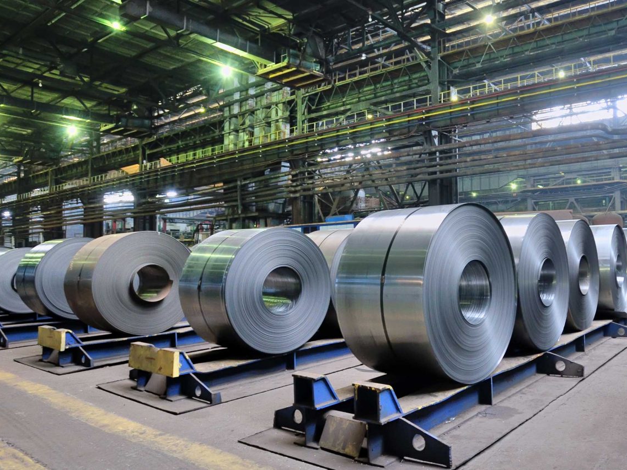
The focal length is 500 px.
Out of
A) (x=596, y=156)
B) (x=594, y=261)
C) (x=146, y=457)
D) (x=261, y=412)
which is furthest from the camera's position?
(x=596, y=156)

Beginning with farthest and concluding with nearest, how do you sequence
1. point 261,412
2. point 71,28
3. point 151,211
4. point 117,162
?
point 117,162
point 151,211
point 71,28
point 261,412

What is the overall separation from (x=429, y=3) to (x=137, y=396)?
15120mm

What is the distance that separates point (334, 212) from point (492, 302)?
14133 millimetres

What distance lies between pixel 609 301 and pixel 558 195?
23316 mm

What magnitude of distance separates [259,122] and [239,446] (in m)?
17.3

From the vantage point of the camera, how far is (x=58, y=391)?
485 centimetres

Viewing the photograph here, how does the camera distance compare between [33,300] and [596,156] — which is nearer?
[33,300]

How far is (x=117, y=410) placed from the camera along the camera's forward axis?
4.20m

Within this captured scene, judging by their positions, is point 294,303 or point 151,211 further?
point 151,211

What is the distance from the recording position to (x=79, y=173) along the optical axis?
1106 inches

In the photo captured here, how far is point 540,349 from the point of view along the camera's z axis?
507 cm

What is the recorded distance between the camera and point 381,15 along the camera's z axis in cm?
1643

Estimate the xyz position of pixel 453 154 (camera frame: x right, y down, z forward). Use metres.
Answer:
(3.83, -2.22, 13.75)

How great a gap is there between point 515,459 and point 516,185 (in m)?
28.1

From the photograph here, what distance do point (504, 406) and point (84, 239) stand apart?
24.4 ft

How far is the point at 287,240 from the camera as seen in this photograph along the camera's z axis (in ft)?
18.4

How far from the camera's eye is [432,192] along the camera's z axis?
14.9 m

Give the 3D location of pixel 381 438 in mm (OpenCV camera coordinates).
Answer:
(427, 1282, 3154)

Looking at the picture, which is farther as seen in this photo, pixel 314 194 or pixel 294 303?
pixel 314 194

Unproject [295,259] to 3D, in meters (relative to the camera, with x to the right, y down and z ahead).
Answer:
(-0.20, 0.28, 5.70)

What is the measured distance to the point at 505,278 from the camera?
176 inches

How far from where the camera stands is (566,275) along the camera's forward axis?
5820 mm
